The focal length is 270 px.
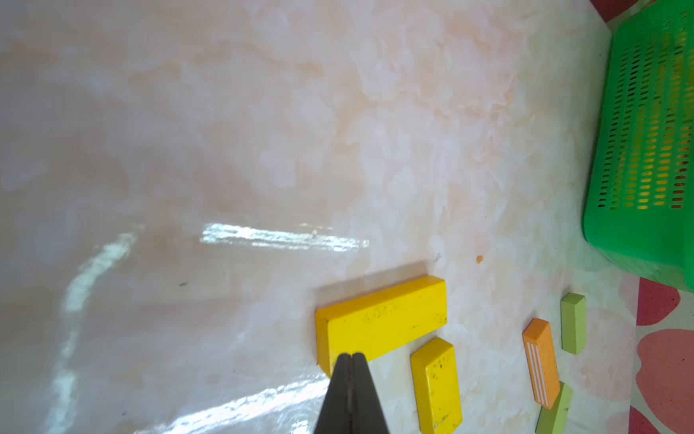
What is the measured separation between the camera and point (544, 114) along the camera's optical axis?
26.9 centimetres

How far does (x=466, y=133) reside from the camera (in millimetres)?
204

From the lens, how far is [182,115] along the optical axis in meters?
0.11

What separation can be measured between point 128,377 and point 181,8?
0.447 ft

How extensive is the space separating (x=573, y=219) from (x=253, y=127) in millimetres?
380

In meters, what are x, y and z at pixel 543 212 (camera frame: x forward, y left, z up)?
(0.277, -0.208, 0.005)

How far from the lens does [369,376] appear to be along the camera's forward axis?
3.16 inches

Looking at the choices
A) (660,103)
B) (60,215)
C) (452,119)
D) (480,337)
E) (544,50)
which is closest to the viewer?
(60,215)

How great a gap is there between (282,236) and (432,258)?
111mm

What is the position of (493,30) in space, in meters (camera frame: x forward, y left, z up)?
(0.217, -0.122, 0.145)

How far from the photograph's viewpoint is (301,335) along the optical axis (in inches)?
5.49

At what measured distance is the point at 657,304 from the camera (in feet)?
1.65

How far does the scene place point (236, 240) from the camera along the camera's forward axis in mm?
121

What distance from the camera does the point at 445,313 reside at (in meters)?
0.18

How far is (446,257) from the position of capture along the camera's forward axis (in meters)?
0.20

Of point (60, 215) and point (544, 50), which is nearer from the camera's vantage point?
point (60, 215)

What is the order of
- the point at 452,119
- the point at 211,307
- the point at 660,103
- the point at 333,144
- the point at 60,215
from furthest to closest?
the point at 660,103
the point at 452,119
the point at 333,144
the point at 211,307
the point at 60,215

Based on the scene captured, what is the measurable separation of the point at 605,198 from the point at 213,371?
16.90 inches

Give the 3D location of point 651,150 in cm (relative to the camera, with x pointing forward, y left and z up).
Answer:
(28.9, -34.2, 6.9)

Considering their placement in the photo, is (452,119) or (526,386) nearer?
(452,119)

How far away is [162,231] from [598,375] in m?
0.58

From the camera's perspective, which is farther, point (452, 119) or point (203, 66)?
point (452, 119)

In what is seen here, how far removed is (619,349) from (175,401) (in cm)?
65.0
